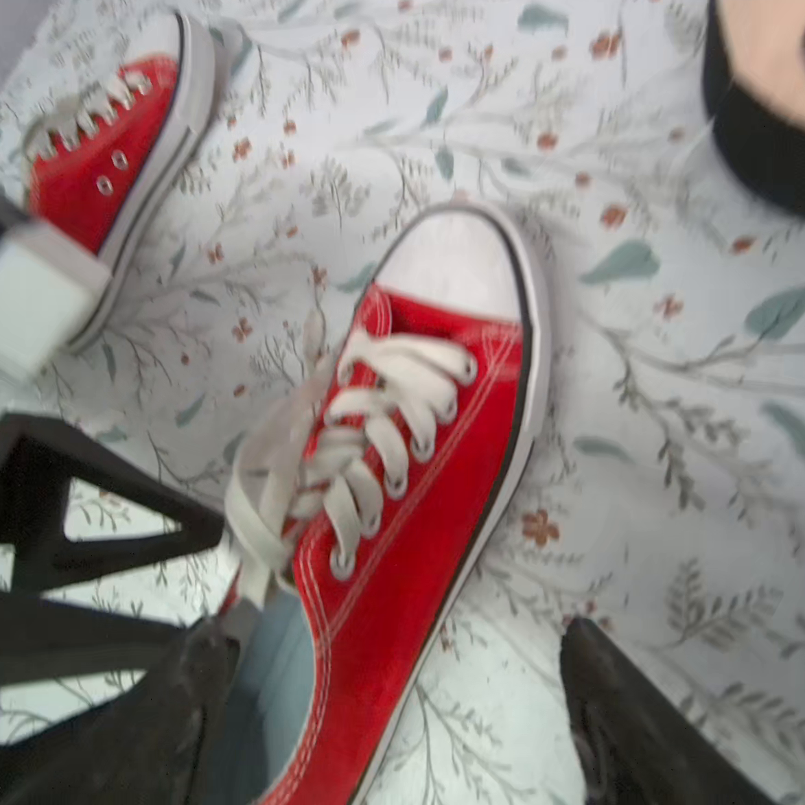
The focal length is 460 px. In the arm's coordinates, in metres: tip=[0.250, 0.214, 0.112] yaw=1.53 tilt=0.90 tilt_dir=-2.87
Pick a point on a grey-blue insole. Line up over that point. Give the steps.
Grey-blue insole: at (264, 717)
Where the gripper would land: (488, 616)
Offset right in the picture ≈ -0.059 m
Offset up in the picture ≈ -0.025 m
Picture right, in the arm's axes = (cos(yaw), sin(yaw)) = (cos(1.53), sin(1.53)) = (0.041, 0.999)
Picture up, in the arm's axes = (-sin(yaw), cos(yaw)) = (-0.999, 0.041)
Move = offset right · picture right + offset up · picture up = -0.059 · (0.041, 0.999) + (-0.025) · (-0.999, 0.041) = (0.023, -0.060) m
New position = tip + move = (0.250, 0.214) + (0.023, -0.060) = (0.273, 0.154) m
Length of the move = √(0.023² + (-0.060)²) = 0.064 m
Already lined up (within 0.02 m)? 0.064 ≥ 0.02, so no
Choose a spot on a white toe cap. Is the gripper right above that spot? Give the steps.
White toe cap: at (447, 265)
Where the gripper would land: (488, 616)
Offset right in the picture ≈ 0.001 m
Offset up in the picture ≈ 0.123 m
Picture right, in the arm's axes = (cos(yaw), sin(yaw)) = (cos(1.53), sin(1.53)) = (0.041, 0.999)
Picture up, in the arm's axes = (-sin(yaw), cos(yaw)) = (-0.999, 0.041)
Move = offset right · picture right + offset up · picture up = 0.001 · (0.041, 0.999) + 0.123 · (-0.999, 0.041) = (-0.123, 0.006) m
New position = tip + move = (0.250, 0.214) + (-0.123, 0.006) = (0.127, 0.220) m
Length of the move = √((-0.123)² + 0.006²) = 0.123 m
Lined up (within 0.02 m)? 0.123 ≥ 0.02, so no
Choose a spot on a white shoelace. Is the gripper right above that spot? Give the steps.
White shoelace: at (420, 366)
Where the gripper would land: (488, 616)
Offset right in the picture ≈ -0.008 m
Offset up in the picture ≈ 0.079 m
Picture right, in the arm's axes = (cos(yaw), sin(yaw)) = (cos(1.53), sin(1.53)) = (0.041, 0.999)
Picture up, in the arm's axes = (-sin(yaw), cos(yaw)) = (-0.999, 0.041)
Move = offset right · picture right + offset up · picture up = -0.008 · (0.041, 0.999) + 0.079 · (-0.999, 0.041) = (-0.079, -0.005) m
New position = tip + move = (0.250, 0.214) + (-0.079, -0.005) = (0.171, 0.209) m
Length of the move = √((-0.079)² + (-0.005)²) = 0.079 m
Lined up (within 0.02 m)? 0.079 ≥ 0.02, so no
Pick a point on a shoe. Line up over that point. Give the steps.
Shoe: at (108, 148)
Where the gripper would land: (488, 616)
Offset right in the picture ≈ -0.219 m
Offset up in the picture ≈ 0.253 m
Picture right, in the arm's axes = (cos(yaw), sin(yaw)) = (cos(1.53), sin(1.53)) = (0.041, 0.999)
Picture up, in the arm's axes = (-sin(yaw), cos(yaw)) = (-0.999, 0.041)
Move = offset right · picture right + offset up · picture up = -0.219 · (0.041, 0.999) + 0.253 · (-0.999, 0.041) = (-0.262, -0.208) m
New position = tip + move = (0.250, 0.214) + (-0.262, -0.208) = (-0.012, 0.006) m
Length of the move = √((-0.262)² + (-0.208)²) = 0.335 m
Already lined up (within 0.02 m)? 0.335 ≥ 0.02, so no
